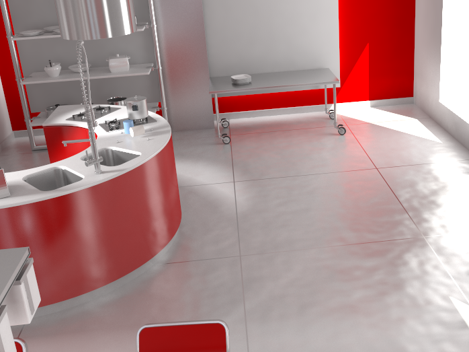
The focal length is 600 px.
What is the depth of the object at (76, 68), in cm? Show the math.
Edge pixels: (68, 66), (83, 66)
Physical size: about 18.4 cm
Size in the image = 83 - 68 = 15 px
Distance = focal length * physical size / size in the image = 600 * 18.4 / 15 = 736.0 cm
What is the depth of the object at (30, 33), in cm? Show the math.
Edge pixels: (19, 33), (43, 32)
Physical size: about 27.0 cm
Size in the image = sqrt((43 - 19)^2 + (33 - 32)^2) = 24 px
Distance = focal length * physical size / size in the image = 600 * 27.0 / 24 = 675.0 cm
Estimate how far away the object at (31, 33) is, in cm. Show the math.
Edge pixels: (19, 33), (43, 32)
Physical size: about 27.2 cm
Size in the image = sqrt((43 - 19)^2 + (33 - 32)^2) = 24 px
Distance = focal length * physical size / size in the image = 600 * 27.2 / 24 = 680.0 cm
